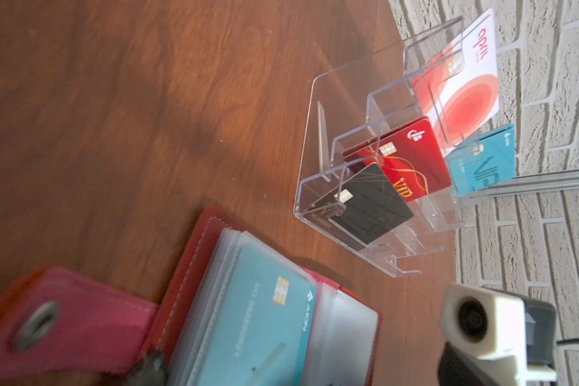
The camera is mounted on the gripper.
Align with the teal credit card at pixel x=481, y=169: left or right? That's right.
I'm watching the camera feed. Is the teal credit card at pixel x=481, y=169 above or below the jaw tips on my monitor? The teal credit card at pixel x=481, y=169 appears above the jaw tips in the photo.
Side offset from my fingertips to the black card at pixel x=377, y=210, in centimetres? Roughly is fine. About 5 cm right.
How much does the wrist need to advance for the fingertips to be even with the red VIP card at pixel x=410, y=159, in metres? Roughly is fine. Approx. 0.12 m.
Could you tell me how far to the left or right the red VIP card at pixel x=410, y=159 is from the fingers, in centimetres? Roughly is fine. From here, 7 cm right.
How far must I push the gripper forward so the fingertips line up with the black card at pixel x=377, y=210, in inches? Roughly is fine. 4 in or so.
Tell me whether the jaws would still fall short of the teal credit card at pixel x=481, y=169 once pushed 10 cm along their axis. Yes.
